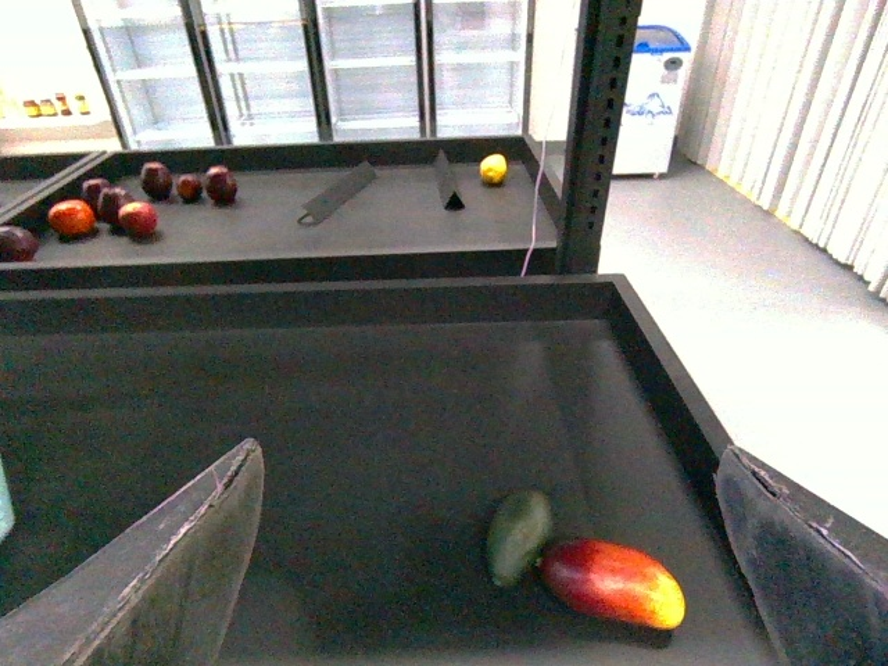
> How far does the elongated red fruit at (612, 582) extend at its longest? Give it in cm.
11.7 centimetres
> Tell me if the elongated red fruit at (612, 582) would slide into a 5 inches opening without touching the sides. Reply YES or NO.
YES
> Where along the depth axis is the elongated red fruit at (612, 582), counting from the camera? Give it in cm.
45.9 centimetres
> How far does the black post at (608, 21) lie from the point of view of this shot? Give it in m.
0.697 metres
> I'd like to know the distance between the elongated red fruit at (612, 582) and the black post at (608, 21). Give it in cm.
65.6 centimetres
